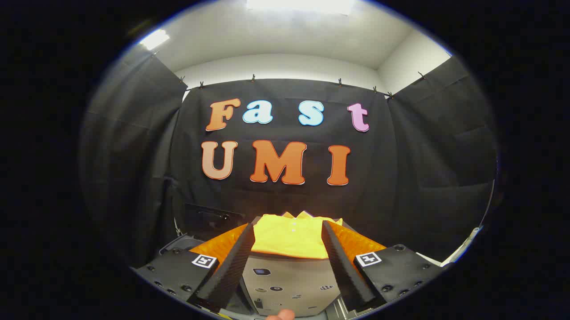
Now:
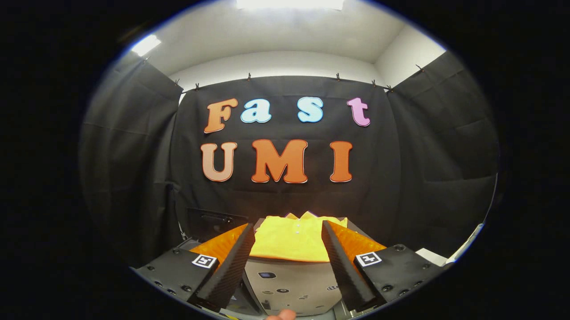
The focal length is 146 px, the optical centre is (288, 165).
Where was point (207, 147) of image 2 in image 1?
[208, 145]
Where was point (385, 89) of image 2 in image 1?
[386, 95]
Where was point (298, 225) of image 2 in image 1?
[294, 224]
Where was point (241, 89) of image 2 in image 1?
[244, 89]
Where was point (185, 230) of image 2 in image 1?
[180, 226]
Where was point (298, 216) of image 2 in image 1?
[294, 215]
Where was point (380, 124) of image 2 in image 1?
[378, 130]
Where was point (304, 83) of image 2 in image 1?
[306, 87]
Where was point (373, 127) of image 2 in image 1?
[371, 132]
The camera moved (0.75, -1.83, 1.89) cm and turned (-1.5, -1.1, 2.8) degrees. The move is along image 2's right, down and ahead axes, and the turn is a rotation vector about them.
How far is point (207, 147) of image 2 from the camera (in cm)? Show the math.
Same point in image 1: (208, 145)
Lens distortion: too large to triangulate
Estimated depth ≈ 100.0 cm
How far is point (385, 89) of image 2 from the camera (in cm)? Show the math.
Same point in image 1: (386, 95)
Lens distortion: too large to triangulate
Estimated depth ≈ 100.2 cm
